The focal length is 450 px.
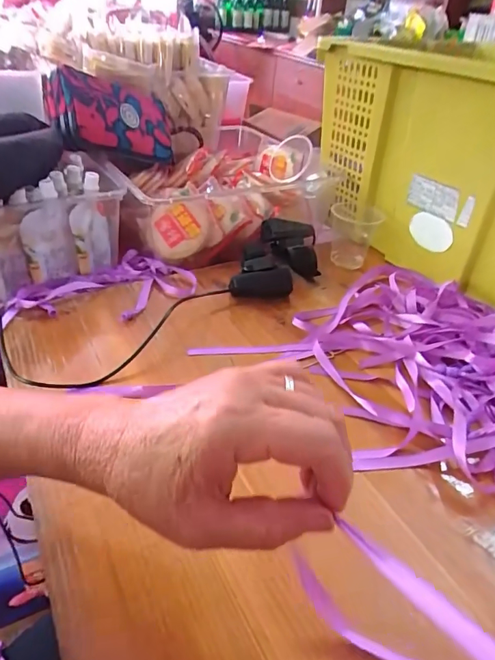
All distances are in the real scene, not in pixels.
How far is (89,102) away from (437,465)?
1.974 feet

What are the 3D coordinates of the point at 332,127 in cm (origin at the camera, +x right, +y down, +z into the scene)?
(12.3, -29.4, 65.3)

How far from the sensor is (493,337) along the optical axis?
440mm

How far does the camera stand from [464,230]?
0.530 metres

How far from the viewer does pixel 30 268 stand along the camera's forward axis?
533 mm

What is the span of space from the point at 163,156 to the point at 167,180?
0.046 m

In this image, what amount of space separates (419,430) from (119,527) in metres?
0.247

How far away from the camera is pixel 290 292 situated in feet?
1.802

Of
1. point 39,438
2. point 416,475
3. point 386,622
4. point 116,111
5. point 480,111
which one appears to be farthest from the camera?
point 116,111

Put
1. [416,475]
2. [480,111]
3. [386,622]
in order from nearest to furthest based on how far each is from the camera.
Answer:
[386,622] < [416,475] < [480,111]

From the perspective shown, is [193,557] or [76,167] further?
[76,167]

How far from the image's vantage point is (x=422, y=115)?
1.726 feet

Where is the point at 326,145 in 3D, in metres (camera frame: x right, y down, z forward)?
(0.117, -0.274, 0.670)

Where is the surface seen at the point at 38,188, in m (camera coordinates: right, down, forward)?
(-0.235, -0.160, 0.508)

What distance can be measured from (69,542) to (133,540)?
42mm

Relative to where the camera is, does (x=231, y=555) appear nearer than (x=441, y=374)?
Yes

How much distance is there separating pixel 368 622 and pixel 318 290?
1.196 ft

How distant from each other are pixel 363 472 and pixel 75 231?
16.15 inches

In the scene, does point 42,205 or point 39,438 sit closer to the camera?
point 39,438

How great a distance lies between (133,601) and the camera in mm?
274

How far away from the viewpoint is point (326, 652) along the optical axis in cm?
25.4

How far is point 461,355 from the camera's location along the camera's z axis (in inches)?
17.38

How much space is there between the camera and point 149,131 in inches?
27.16
